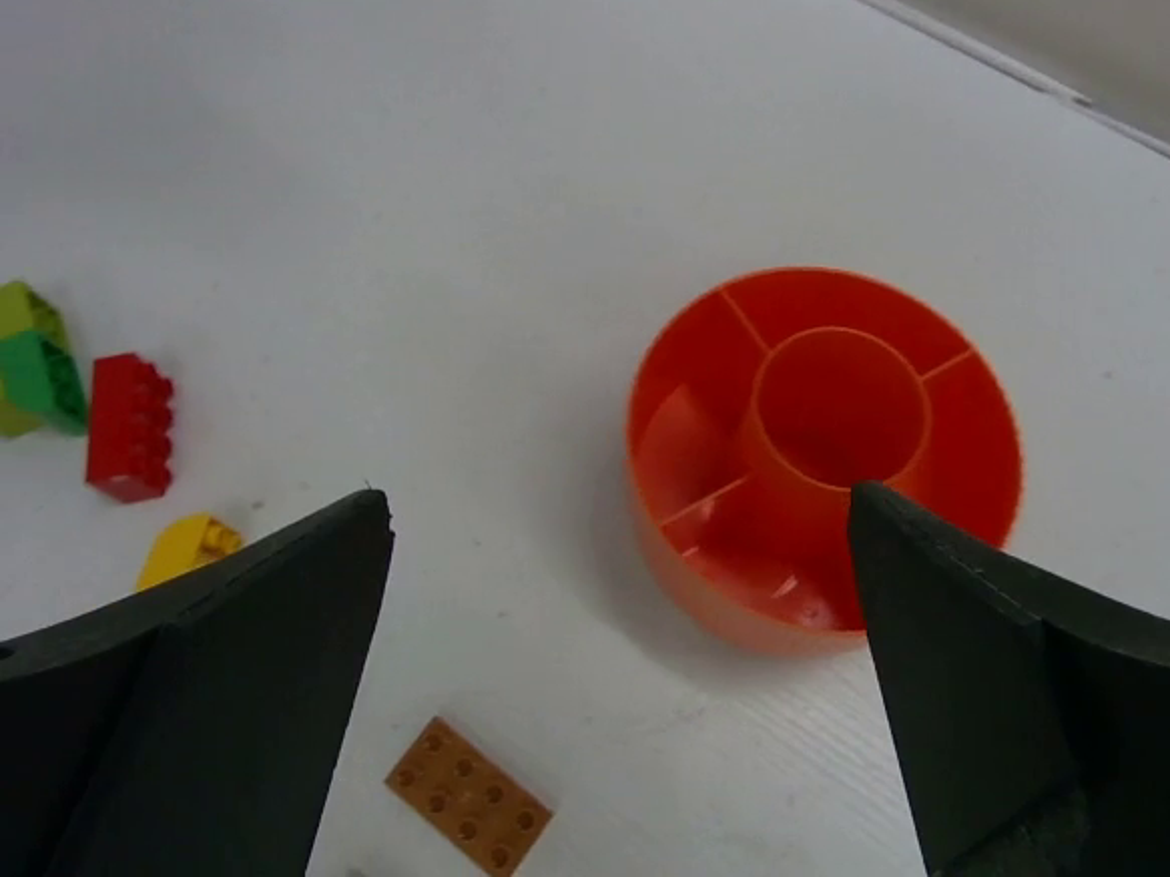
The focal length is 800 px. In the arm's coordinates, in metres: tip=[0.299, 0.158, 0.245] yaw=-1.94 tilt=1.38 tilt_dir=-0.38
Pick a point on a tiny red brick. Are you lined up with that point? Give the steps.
Tiny red brick: pixel (131, 416)
Spot straight below the gripper: (615, 694)
Error right in the image ≈ -0.224 m
Error up in the image ≈ 0.115 m
Image right, in the arm's axes = (cos(yaw), sin(yaw)) = (cos(-1.94), sin(-1.94)) = (-0.361, -0.933)
Image up, in the arm's axes = (-sin(yaw), cos(yaw)) = (0.933, -0.361)
Move = error right × image right + error up × image up = -0.224 × (-0.361, -0.933) + 0.115 × (0.933, -0.361) = (0.188, 0.167) m
Goal = tip + move = (0.299, 0.158) + (0.188, 0.167) = (0.487, 0.325) m
Distance to move = √(0.188² + 0.167²) = 0.251 m
Lined up (within 0.02 m)? 0.251 ≥ 0.02, so no
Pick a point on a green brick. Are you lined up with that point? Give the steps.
Green brick: pixel (37, 374)
Spot straight below the gripper: (615, 694)
Error right in the image ≈ -0.271 m
Error up in the image ≈ 0.135 m
Image right, in the arm's axes = (cos(yaw), sin(yaw)) = (cos(-1.94), sin(-1.94)) = (-0.361, -0.933)
Image up, in the arm's axes = (-sin(yaw), cos(yaw)) = (0.933, -0.361)
Move = error right × image right + error up × image up = -0.271 × (-0.361, -0.933) + 0.135 × (0.933, -0.361) = (0.224, 0.204) m
Goal = tip + move = (0.299, 0.158) + (0.224, 0.204) = (0.523, 0.362) m
Distance to move = √(0.224² + 0.204²) = 0.303 m
Lined up (within 0.02 m)? 0.303 ≥ 0.02, so no
